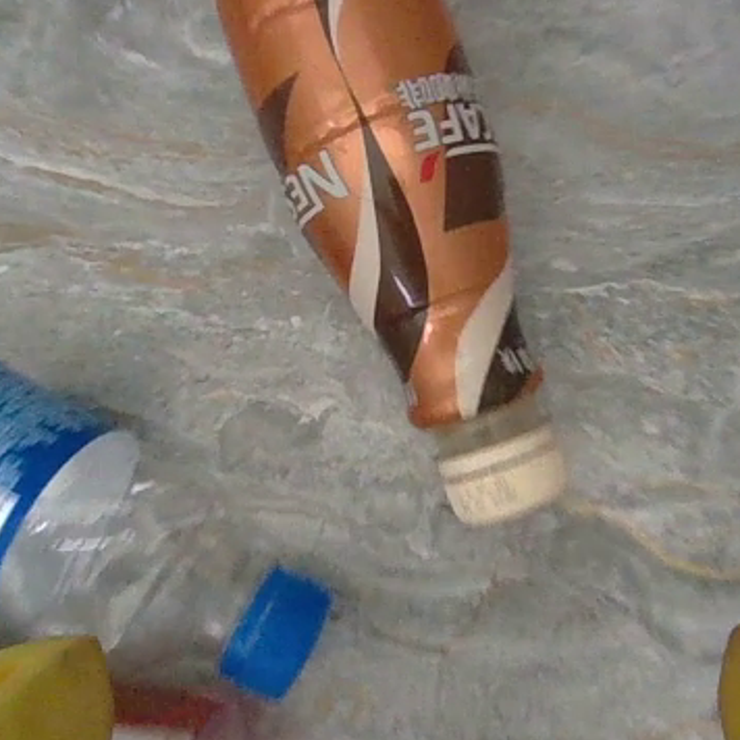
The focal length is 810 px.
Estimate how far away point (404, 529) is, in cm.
23.3
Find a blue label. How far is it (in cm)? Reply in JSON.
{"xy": [3, 487], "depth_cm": 18.8}
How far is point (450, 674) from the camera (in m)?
0.23
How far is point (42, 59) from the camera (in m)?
0.27
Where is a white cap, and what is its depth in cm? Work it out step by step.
Position in the image: (504, 479)
Edges: (449, 499), (561, 460)
Size in pixels = √((561 - 449)² + (499 - 460)²) = 119 px
True size ≈ 3.0 cm
Depth = focal length · true size / size in pixels = 810 · 3.0 / 119 = 20.4 cm
